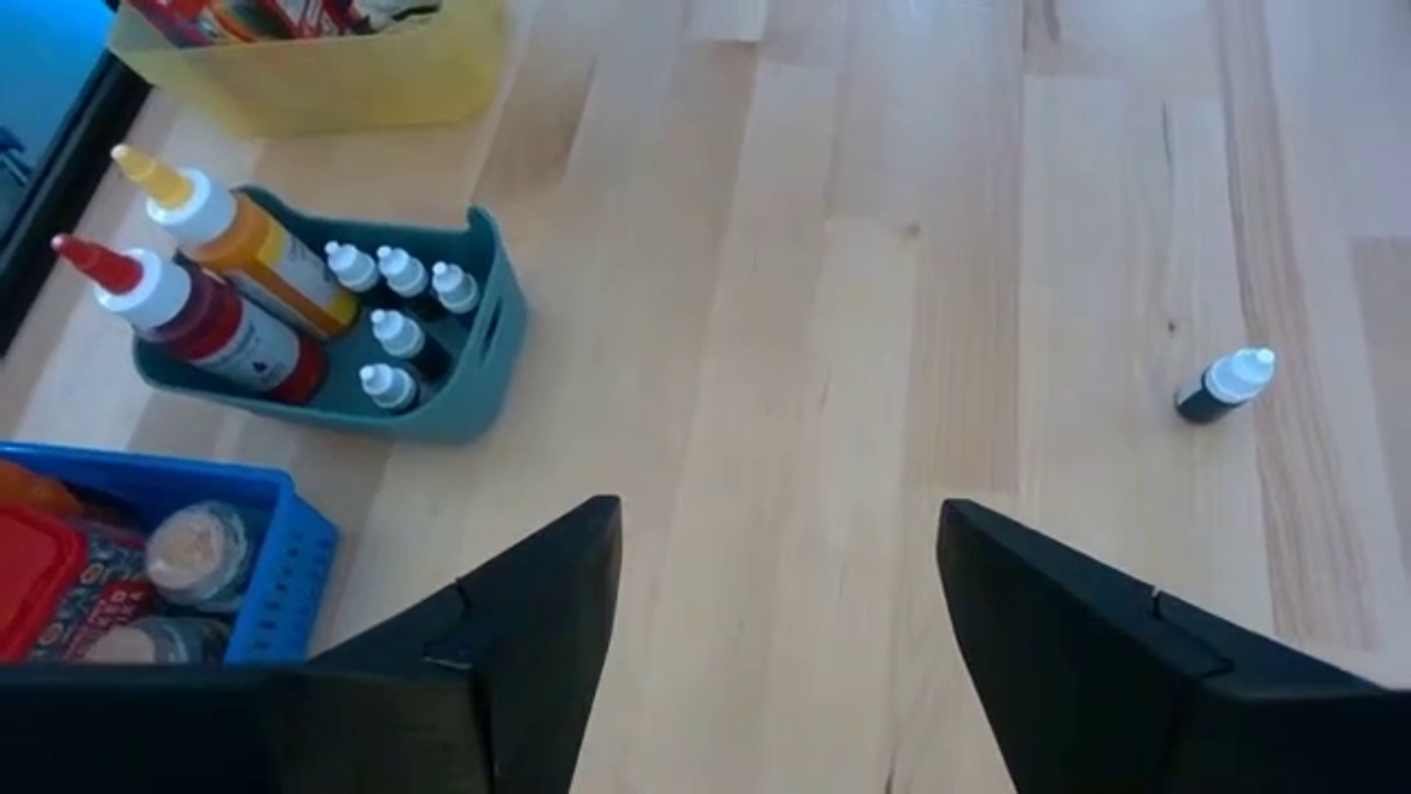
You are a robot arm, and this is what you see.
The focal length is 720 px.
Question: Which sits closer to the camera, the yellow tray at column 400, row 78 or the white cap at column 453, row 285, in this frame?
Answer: white cap

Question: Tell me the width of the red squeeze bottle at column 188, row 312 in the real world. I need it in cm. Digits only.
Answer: 3.3

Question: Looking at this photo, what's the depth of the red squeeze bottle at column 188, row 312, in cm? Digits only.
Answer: 27.9

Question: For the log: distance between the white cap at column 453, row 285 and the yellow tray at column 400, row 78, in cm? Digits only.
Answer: 14.2

